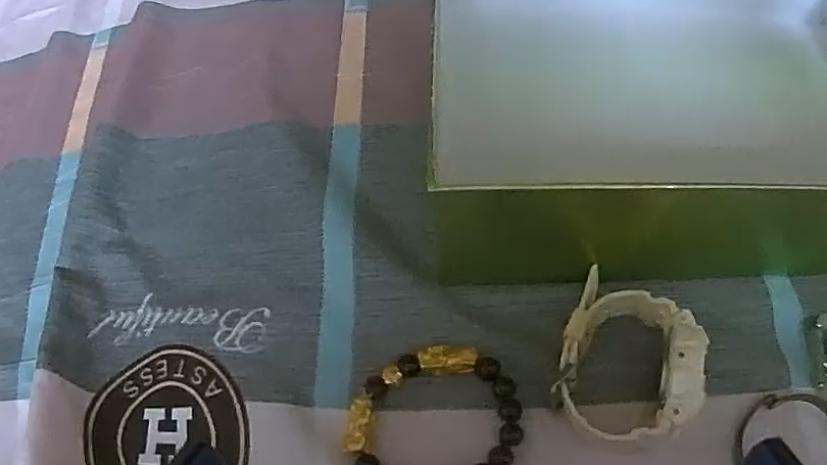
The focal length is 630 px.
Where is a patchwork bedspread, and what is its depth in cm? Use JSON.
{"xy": [160, 139], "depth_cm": 31.8}
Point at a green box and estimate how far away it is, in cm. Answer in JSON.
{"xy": [660, 97], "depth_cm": 33.6}
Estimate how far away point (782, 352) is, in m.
0.262
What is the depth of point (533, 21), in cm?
36.3
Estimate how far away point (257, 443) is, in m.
0.239
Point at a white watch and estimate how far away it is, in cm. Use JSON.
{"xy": [682, 392], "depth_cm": 22.0}
